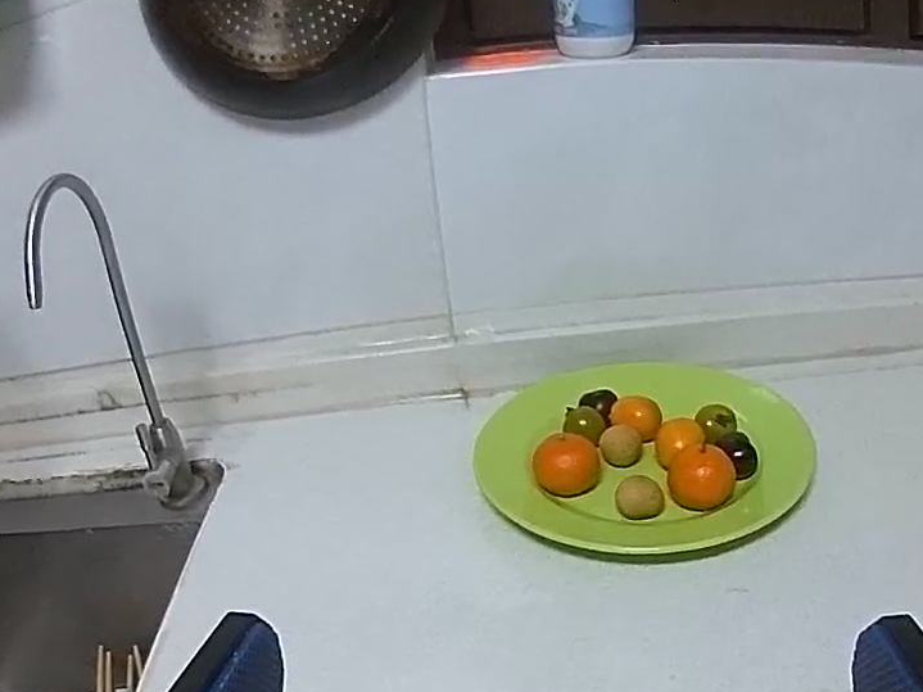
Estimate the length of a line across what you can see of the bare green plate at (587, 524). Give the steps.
Actual size ≈ 21.5 cm
Edges: (474, 459), (815, 459)
Size in the image = 815 − 474 = 341 px
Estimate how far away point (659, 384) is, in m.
0.577
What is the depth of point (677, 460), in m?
0.455
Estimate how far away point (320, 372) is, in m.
0.594
